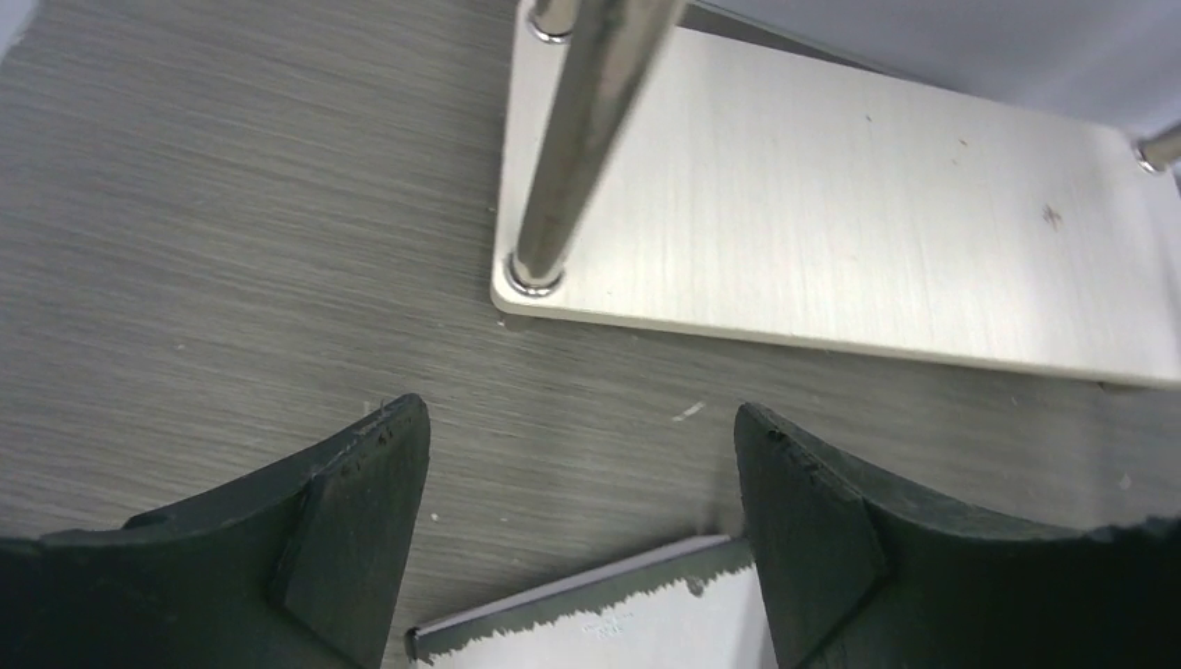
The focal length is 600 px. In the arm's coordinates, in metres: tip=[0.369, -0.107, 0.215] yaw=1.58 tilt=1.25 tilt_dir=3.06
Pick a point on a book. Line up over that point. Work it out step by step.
Book: pixel (662, 609)
Spot straight below the gripper: (491, 497)
Gap right in the image ≈ 0.082 m
Gap up in the image ≈ -0.056 m
Image right, in the arm's axes = (cos(yaw), sin(yaw)) = (cos(1.58), sin(1.58)) = (-0.009, 1.000)
Image up, in the arm's axes = (-sin(yaw), cos(yaw)) = (-1.000, -0.009)
Move = gap right · image right + gap up · image up = 0.082 · (-0.009, 1.000) + (-0.056) · (-1.000, -0.009) = (0.055, 0.083) m
Goal = tip + move = (0.369, -0.107) + (0.055, 0.083) = (0.424, -0.024) m
Distance to move = √(0.055² + 0.083²) = 0.100 m
Lined up to begin with (within 0.02 m)? 0.100 ≥ 0.02, so no
